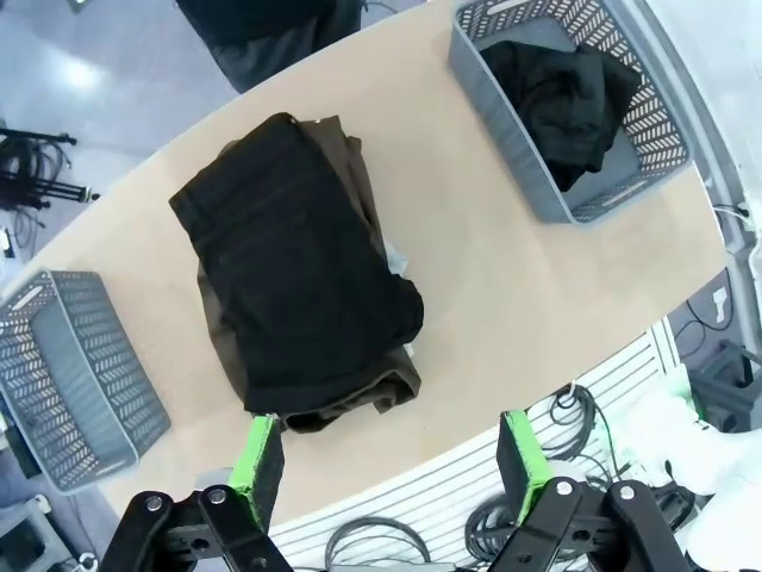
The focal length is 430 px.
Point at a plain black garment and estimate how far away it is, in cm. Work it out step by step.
Pixel: (298, 268)
Edges: (207, 168), (358, 388)
Span in the image = sqrt((358 - 207)^2 + (388 - 168)^2) = 267 px
Physical span ≈ 31.2 cm
Depth = focal length * physical span / span in the image = 430 * 31.2 / 267 = 50.2 cm
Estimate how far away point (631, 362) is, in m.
0.731
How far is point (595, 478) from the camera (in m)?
0.748
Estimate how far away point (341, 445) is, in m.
0.600
